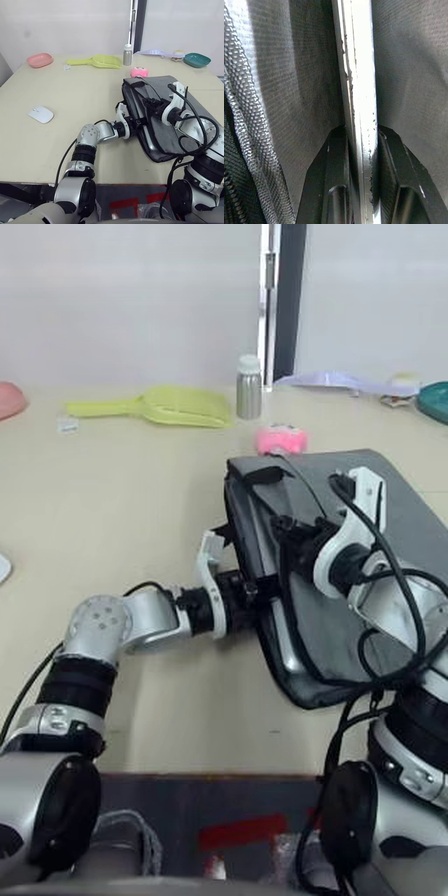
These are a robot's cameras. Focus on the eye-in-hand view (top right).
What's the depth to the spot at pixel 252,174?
7.4 cm

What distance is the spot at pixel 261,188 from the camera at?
7.6 cm

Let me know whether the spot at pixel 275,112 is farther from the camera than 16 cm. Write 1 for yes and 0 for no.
0

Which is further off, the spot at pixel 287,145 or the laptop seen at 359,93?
the spot at pixel 287,145

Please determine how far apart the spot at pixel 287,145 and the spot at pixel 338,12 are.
6.0 cm

